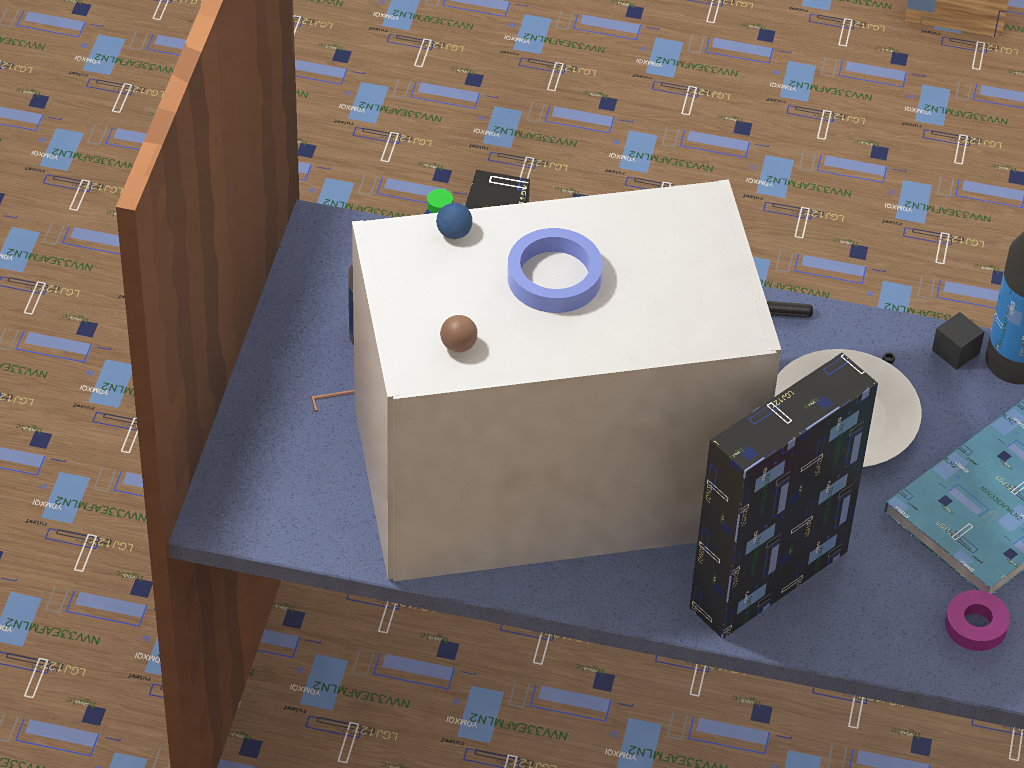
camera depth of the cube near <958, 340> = 12.3 feet
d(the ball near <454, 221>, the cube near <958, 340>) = 2.3 feet
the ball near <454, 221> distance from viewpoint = 11.2 feet
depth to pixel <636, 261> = 11.3 feet
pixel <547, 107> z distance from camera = 16.1 feet
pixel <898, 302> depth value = 15.3 feet
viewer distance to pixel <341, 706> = 13.7 feet
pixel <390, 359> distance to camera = 10.9 feet
